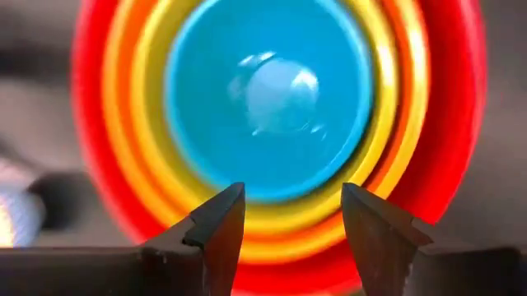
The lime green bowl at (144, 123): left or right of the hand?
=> Going by the photo, left.
